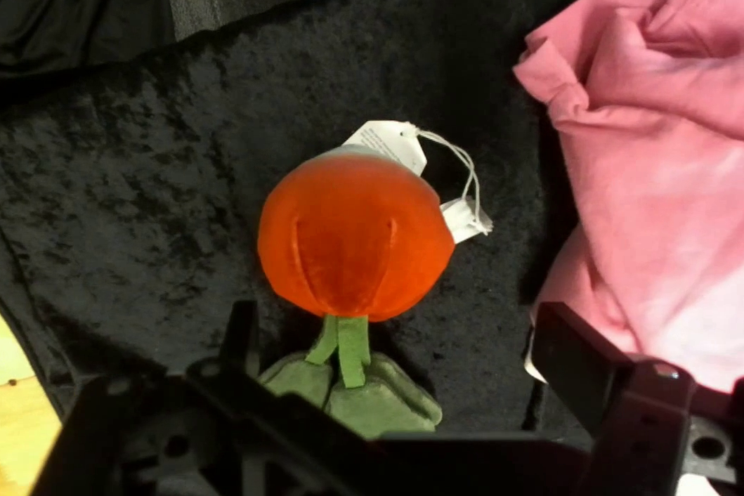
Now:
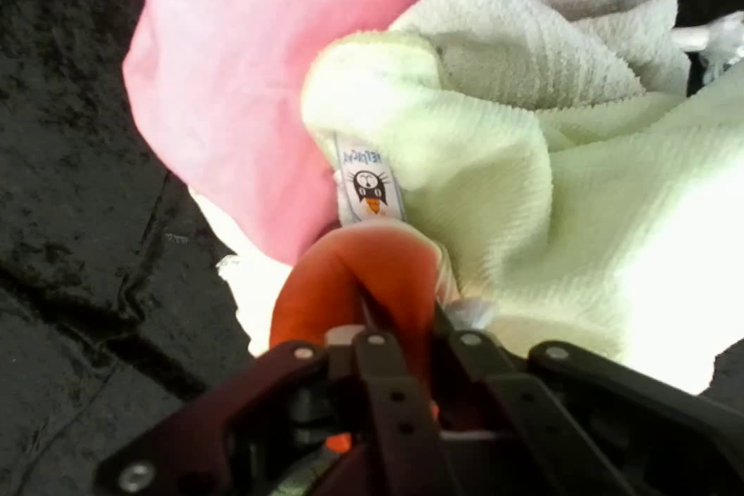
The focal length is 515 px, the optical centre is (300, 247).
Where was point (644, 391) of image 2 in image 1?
on the gripper
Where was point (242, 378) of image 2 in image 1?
on the gripper
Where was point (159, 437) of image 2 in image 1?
on the gripper
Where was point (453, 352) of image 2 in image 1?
on the gripper
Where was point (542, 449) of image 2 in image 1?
on the gripper
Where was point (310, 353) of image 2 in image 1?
on the gripper
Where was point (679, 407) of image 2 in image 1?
on the gripper
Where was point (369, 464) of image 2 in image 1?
on the gripper
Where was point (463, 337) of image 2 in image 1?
on the gripper
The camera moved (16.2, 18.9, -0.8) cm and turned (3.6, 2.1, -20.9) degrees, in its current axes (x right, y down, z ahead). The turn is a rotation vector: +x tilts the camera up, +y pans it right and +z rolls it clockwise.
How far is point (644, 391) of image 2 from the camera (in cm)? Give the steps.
Same point in image 1: it moves with the camera, so can't triangulate
Depth by eye ≈ 10.6 cm
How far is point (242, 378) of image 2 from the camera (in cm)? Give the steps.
Same point in image 1: it moves with the camera, so can't triangulate
Depth by eye ≈ 11.0 cm
